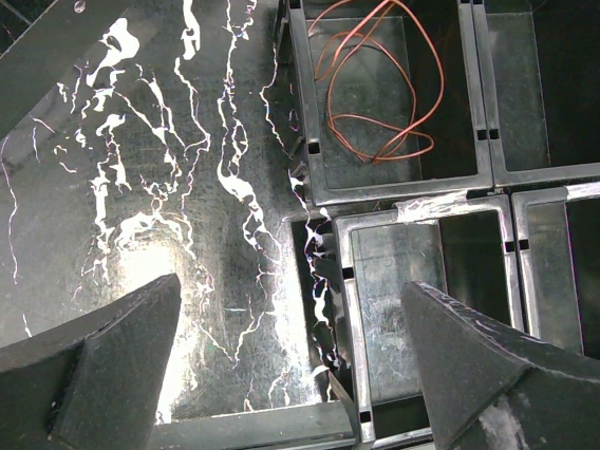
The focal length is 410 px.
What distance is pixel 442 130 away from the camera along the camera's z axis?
0.985 feet

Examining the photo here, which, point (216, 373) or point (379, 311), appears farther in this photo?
point (379, 311)

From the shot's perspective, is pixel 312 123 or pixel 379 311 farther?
pixel 379 311

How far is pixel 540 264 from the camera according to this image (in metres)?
0.35

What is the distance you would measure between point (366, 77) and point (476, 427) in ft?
0.96

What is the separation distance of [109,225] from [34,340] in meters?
0.23

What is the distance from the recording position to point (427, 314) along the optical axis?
0.13 m

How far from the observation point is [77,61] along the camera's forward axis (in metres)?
0.30

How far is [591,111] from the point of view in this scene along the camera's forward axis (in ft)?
1.04

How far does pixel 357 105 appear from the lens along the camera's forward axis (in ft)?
1.09

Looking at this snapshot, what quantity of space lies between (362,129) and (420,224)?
3.58 inches

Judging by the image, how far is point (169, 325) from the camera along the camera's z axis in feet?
0.44

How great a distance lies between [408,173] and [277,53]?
5.48 inches

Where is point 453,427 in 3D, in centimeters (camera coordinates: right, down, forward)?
(4.0, 5.3, 10.5)

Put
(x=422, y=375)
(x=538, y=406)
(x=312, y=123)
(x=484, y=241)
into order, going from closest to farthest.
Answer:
(x=538, y=406), (x=422, y=375), (x=312, y=123), (x=484, y=241)

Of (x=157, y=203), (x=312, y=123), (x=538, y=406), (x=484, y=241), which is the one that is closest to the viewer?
(x=538, y=406)

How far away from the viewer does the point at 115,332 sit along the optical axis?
0.302 ft

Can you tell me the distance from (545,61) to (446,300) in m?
0.33

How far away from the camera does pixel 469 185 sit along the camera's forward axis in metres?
0.26

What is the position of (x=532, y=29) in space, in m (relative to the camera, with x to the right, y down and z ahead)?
(0.203, -0.171, 0.360)

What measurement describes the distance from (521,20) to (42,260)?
43.4 centimetres

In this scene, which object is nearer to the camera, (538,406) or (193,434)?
(538,406)

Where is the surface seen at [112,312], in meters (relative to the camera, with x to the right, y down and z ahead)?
(-0.047, 0.022, 0.101)
